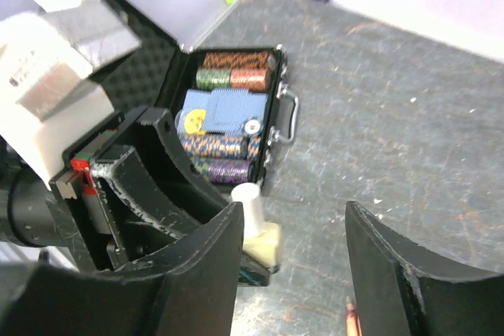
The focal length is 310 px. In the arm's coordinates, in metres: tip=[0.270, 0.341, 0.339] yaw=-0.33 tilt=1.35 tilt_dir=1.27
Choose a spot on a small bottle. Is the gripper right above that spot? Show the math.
Small bottle: pixel (261, 232)
Where the gripper would land: (328, 284)
Gap right in the image ≈ -0.028 m
Gap up in the image ≈ 0.001 m
Image right, in the arm's axes = (cos(yaw), sin(yaw)) = (cos(-0.33), sin(-0.33)) = (0.946, -0.324)
Image up, in the arm's axes = (-sin(yaw), cos(yaw)) = (0.324, 0.946)
Move = gap right × image right + gap up × image up = -0.028 × (0.946, -0.324) + 0.001 × (0.324, 0.946) = (-0.026, 0.010) m
Goal = tip + move = (0.270, 0.341) + (-0.026, 0.010) = (0.244, 0.351) m
Length of the move = √((-0.026)² + 0.010²) = 0.028 m
Lined up (within 0.02 m)? 0.028 ≥ 0.02, so no
